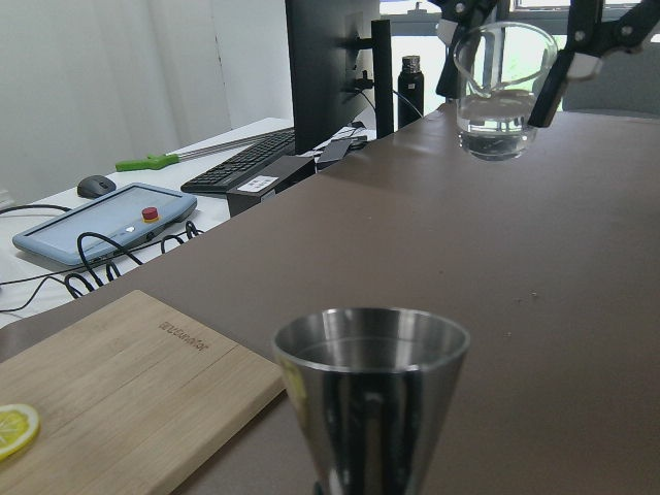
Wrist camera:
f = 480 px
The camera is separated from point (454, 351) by 11.9 centimeters.
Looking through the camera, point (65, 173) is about 241.4 centimeters away.
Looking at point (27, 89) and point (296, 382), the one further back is point (27, 89).
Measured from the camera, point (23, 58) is 214.8 centimeters away.
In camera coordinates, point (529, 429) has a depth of 36.6 centimeters.
